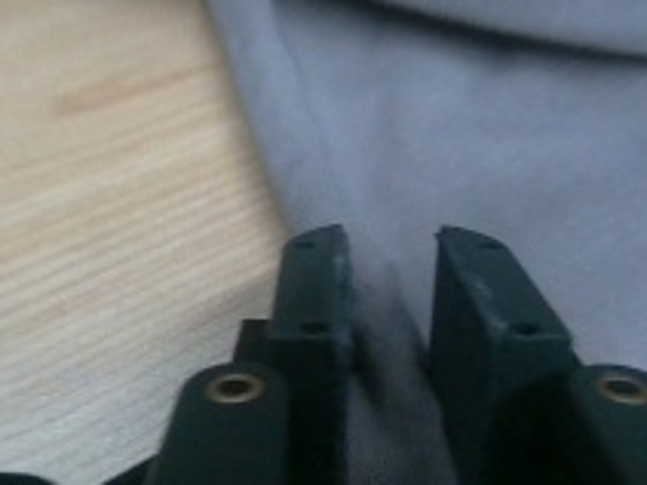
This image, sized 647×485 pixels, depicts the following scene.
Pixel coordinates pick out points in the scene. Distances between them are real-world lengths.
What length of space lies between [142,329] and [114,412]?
0.01 m

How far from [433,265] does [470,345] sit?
26 millimetres

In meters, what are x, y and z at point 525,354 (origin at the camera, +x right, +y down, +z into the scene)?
(0.022, 0.012, 0.073)

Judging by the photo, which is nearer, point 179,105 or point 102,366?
point 102,366

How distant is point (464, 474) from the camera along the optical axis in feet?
0.26

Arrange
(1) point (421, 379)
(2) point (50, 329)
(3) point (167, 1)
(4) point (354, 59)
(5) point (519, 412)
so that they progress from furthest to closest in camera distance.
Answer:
(3) point (167, 1), (4) point (354, 59), (2) point (50, 329), (1) point (421, 379), (5) point (519, 412)

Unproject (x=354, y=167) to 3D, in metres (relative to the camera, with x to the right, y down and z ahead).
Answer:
(0.005, -0.013, 0.119)

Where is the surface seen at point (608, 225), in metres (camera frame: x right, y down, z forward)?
(0.047, -0.003, 0.110)

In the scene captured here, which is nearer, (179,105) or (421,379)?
(421,379)

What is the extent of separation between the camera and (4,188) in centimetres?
13.4

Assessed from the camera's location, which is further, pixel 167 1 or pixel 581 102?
pixel 167 1

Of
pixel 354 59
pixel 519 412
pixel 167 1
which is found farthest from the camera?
pixel 167 1

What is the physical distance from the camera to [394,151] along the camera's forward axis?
0.396 ft

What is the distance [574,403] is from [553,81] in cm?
8.5

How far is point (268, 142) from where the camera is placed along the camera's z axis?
0.408 feet

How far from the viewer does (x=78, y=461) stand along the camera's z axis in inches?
4.17

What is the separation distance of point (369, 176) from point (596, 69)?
0.06 meters

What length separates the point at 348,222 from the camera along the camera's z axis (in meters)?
0.11

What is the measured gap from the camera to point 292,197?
114 mm

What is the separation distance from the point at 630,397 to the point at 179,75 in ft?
0.38

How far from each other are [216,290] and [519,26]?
8.3 cm

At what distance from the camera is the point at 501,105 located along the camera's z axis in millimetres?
129

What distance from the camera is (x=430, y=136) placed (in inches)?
4.83
